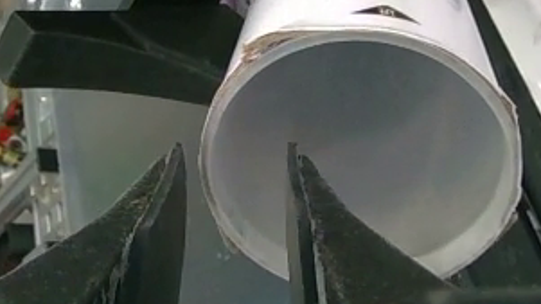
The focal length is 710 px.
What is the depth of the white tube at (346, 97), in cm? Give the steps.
Real size ≈ 6.2 cm
Opposite edges: (234, 54), (520, 164)
Size in the image = √((520 − 234)² + (164 − 54)²) = 306 px
Distance from the camera = focal length × real size / size in the image = 710 × 6.2 / 306 = 14.4 cm
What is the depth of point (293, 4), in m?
0.160
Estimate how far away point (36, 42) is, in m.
0.185
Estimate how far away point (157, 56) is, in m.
0.209
